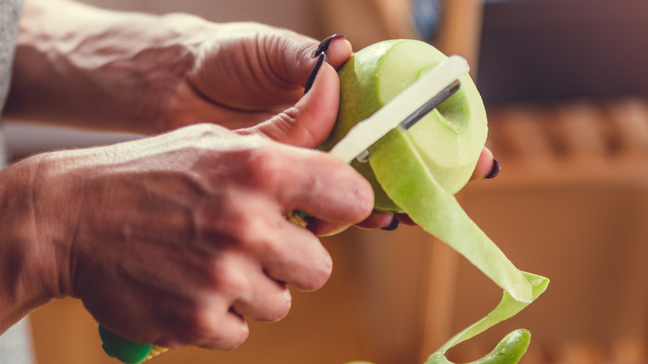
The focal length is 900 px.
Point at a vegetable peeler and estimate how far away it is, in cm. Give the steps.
Location: (348, 153)
Opposite edges: (109, 355), (463, 58)
Span in pixels = √((463 - 109)² + (355 - 58)²) = 462 px
Actual span ≈ 18.5 cm
Depth = focal length · actual span / span in pixels = 900 · 18.5 / 462 = 36.0 cm
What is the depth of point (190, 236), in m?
0.348
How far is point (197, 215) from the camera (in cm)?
34.7
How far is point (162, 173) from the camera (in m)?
0.351
